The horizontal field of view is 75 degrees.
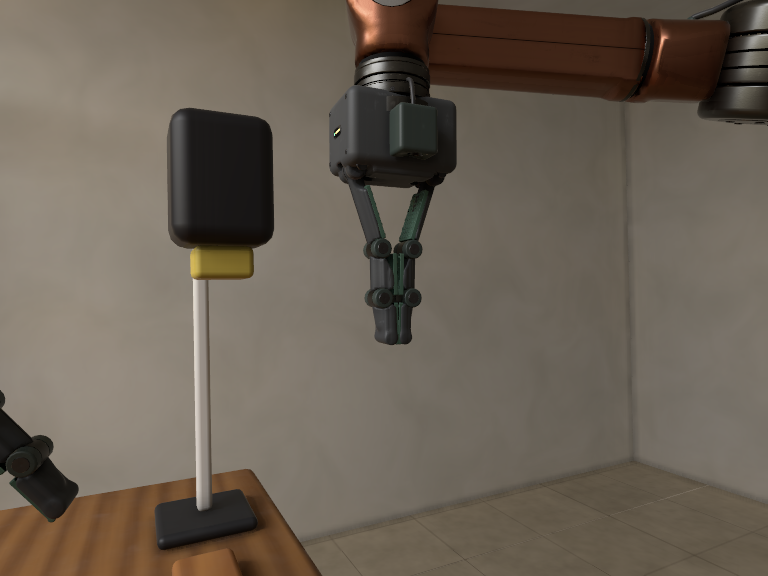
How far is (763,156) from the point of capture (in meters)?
2.689

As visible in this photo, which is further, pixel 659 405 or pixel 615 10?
pixel 659 405

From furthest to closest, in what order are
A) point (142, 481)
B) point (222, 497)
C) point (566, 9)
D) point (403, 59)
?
point (566, 9) → point (142, 481) → point (222, 497) → point (403, 59)

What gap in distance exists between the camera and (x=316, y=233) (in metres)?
2.453

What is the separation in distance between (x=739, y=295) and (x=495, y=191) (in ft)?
4.842

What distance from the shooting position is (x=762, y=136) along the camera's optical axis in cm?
269.2

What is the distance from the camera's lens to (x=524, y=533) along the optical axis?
2.427 metres

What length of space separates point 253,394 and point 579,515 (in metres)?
1.788

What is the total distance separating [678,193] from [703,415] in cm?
135.8

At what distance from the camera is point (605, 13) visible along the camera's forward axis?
2.767 meters

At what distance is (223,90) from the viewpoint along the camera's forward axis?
2271 mm

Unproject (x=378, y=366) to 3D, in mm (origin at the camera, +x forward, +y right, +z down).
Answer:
(2587, -28, 406)

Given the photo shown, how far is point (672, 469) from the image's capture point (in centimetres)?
317.4

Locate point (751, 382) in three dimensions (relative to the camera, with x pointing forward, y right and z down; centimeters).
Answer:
(275.7, 202.4, 52.1)

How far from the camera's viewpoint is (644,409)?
3.344 meters

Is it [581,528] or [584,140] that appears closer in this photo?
[581,528]

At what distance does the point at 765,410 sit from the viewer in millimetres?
2697

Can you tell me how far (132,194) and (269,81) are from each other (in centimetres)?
82.1

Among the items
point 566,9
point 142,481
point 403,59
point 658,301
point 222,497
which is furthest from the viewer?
point 658,301

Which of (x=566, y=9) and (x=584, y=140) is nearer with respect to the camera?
(x=566, y=9)

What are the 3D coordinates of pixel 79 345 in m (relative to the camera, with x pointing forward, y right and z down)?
(2.006, -1.220, 0.230)

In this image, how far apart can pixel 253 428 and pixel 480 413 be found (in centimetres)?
128.5

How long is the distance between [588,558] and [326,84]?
251.2 cm
